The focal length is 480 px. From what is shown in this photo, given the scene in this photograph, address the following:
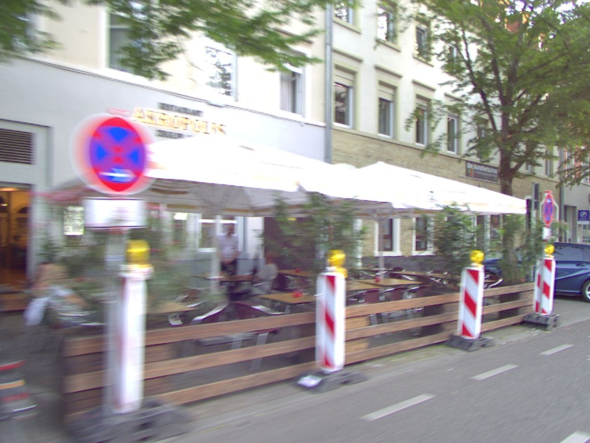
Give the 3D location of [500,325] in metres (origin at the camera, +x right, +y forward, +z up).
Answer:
(3.73, 8.83, -1.83)

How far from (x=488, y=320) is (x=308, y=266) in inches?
205

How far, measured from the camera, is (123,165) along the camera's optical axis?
3.69m

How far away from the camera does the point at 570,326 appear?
8.98 metres

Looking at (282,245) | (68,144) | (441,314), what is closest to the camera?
(282,245)

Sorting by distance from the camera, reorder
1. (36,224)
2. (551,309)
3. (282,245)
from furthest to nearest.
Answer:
1. (551,309)
2. (282,245)
3. (36,224)

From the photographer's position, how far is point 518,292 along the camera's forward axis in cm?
924

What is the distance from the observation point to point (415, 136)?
17767mm

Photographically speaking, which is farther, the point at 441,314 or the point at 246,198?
the point at 246,198

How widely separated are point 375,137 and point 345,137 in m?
1.52

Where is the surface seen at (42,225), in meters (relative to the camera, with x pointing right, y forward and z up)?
(-2.05, 3.83, -0.03)

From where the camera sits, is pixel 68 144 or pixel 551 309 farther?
pixel 551 309

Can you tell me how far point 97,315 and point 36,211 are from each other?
15.1ft

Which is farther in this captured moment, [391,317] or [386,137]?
[386,137]

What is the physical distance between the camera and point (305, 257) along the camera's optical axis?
5.62 metres

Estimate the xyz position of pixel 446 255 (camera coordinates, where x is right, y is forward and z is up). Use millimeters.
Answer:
(2477, 7957, -534)

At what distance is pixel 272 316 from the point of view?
354 inches

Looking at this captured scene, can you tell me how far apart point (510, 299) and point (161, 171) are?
269 inches

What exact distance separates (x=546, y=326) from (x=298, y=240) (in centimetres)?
566

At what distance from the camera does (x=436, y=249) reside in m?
7.70

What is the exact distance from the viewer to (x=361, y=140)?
51.7 ft

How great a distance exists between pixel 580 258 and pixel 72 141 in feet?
42.3

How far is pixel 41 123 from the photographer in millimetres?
9259
